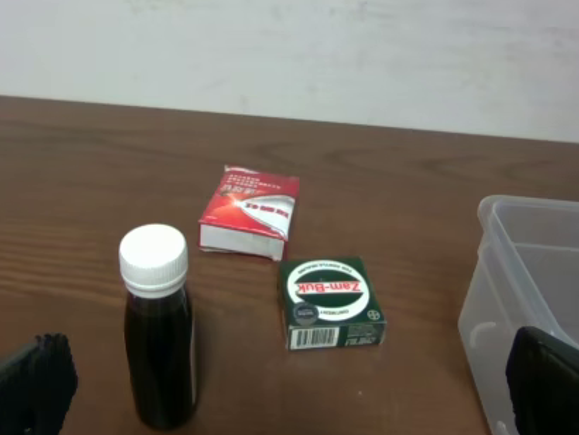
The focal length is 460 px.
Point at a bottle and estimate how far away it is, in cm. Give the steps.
Location: (158, 326)
Edge pixels: (125, 329), (193, 324)
Size in pixels = sqrt((193 - 125)^2 + (329 - 324)^2) = 68 px
Actual size: about 3.1 cm
Depth = focal length * actual size / size in pixels = 460 * 3.1 / 68 = 21.0 cm
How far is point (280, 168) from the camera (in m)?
0.502
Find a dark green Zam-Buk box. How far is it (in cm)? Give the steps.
Location: (331, 308)
Edge pixels: (284, 306), (376, 299)
Size in pixels = sqrt((376 - 284)^2 + (306 - 299)^2) = 92 px
Actual size: about 6.1 cm
Depth = focal length * actual size / size in pixels = 460 * 6.1 / 92 = 30.5 cm
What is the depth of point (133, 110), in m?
0.605
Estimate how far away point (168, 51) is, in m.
0.580
